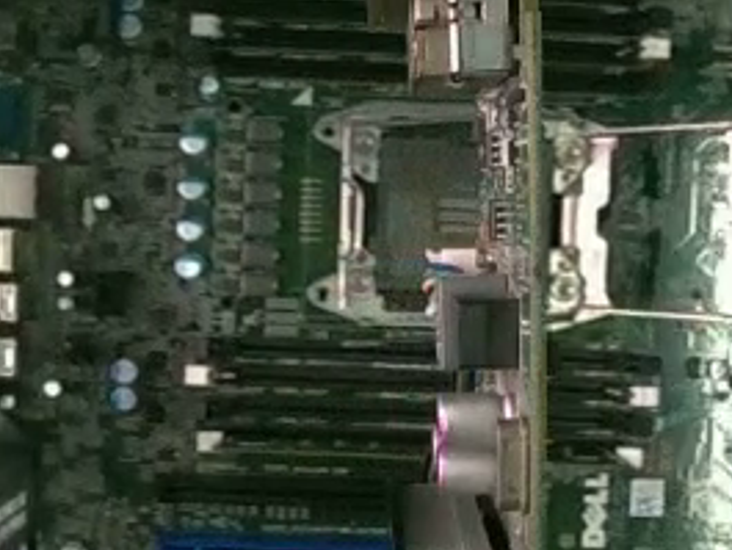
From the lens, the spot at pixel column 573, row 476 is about three hundred sixty-nine millimetres away.
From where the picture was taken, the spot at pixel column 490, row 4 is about one hundred twenty-two millimetres away.
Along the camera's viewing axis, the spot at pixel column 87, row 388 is three hundred seventy-three millimetres out.
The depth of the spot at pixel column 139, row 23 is three hundred sixty-nine millimetres.
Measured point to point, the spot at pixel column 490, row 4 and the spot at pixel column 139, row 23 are two hundred sixty-eight millimetres apart.
